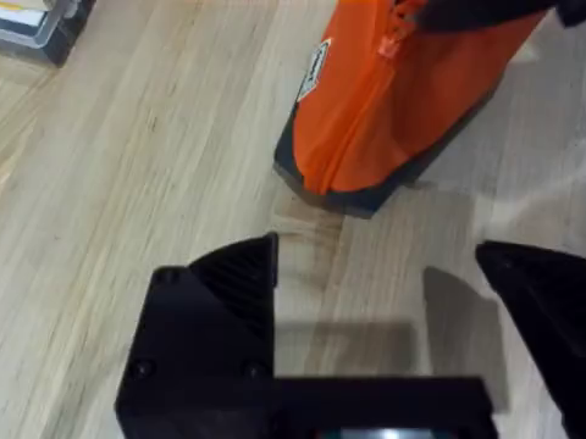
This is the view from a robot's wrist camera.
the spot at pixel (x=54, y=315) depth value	0.277 m.
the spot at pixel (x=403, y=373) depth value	0.268 m.
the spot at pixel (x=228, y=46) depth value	0.334 m.
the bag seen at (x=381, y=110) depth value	0.214 m.
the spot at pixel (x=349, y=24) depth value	0.223 m.
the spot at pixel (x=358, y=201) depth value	0.282 m.
